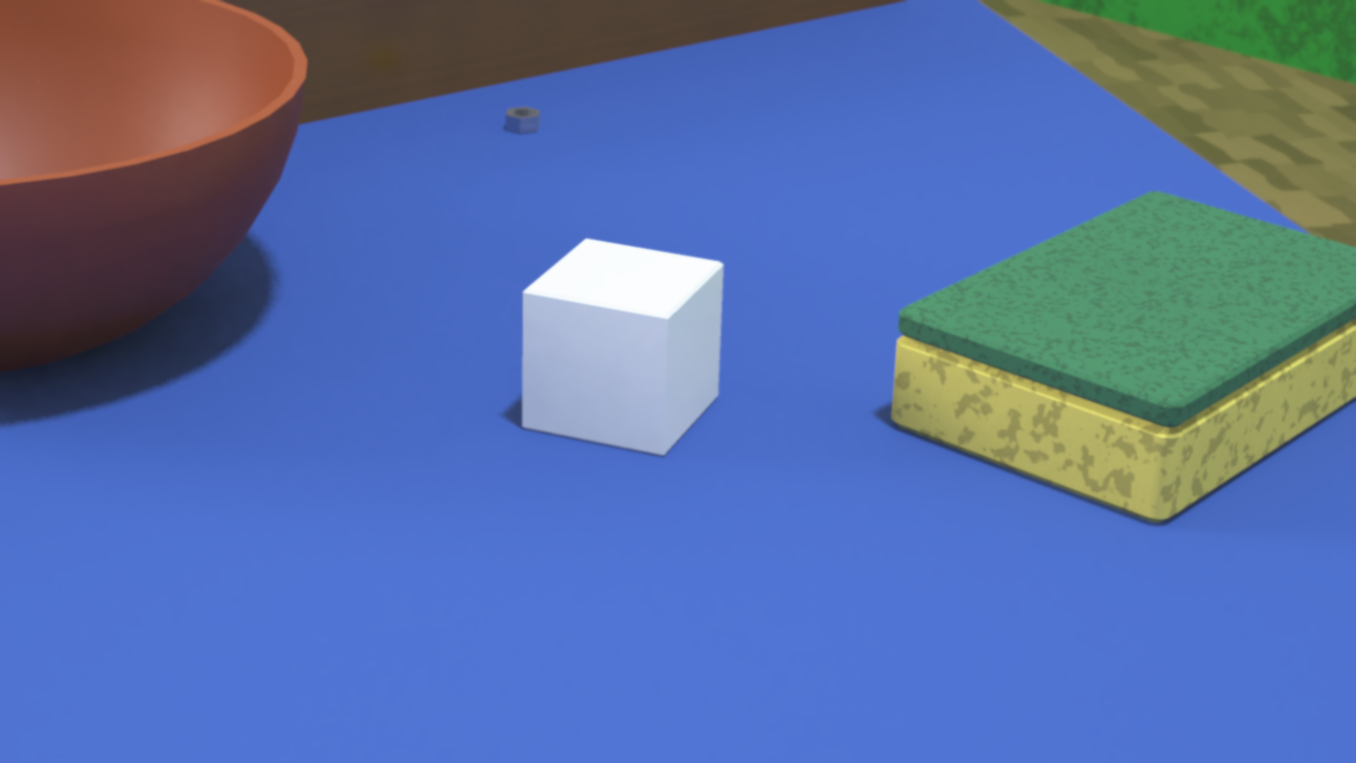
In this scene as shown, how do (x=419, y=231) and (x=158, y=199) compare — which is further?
(x=419, y=231)

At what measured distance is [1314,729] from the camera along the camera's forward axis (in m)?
0.457

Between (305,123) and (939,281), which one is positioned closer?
(939,281)

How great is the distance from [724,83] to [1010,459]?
279mm

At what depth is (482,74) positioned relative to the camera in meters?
0.783

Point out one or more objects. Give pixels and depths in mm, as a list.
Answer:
- cube [622, 346]: 543 mm
- nut [522, 120]: 743 mm

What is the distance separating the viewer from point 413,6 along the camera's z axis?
757 millimetres

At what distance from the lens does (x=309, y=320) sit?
2.014 ft

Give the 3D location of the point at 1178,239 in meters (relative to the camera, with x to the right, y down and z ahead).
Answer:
(0.121, -0.034, 0.601)

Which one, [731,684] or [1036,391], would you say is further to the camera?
[1036,391]

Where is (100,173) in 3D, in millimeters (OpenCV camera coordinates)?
(-122, -44, 526)

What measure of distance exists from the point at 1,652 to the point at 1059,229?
0.332 m

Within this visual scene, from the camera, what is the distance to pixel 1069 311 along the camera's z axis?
0.559 metres

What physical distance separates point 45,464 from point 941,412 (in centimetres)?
19.7

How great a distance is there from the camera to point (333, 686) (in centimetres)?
46.0

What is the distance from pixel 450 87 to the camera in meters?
0.777

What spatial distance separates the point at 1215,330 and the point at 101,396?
0.252m

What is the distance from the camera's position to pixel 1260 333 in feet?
1.806
